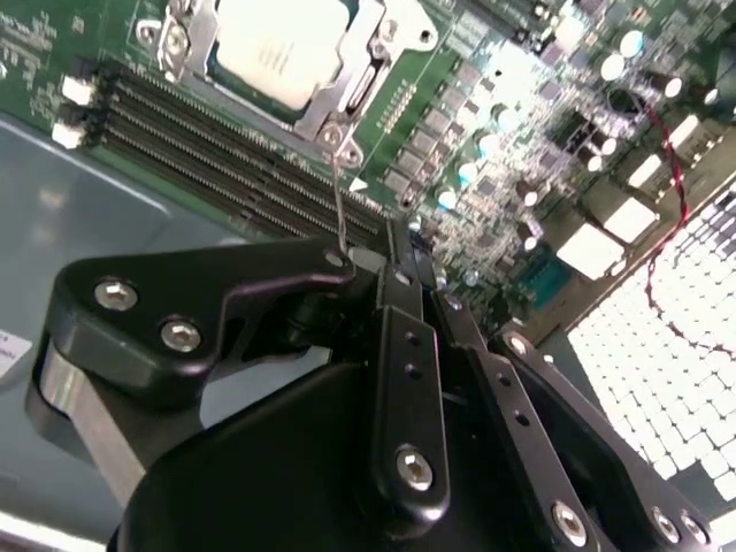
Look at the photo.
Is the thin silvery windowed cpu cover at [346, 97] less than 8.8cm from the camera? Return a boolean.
False

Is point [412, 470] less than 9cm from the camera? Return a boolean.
True

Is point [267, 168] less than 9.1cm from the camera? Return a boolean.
False

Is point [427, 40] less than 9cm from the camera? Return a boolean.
False

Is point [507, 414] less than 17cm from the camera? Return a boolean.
True

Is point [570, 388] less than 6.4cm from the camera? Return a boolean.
False

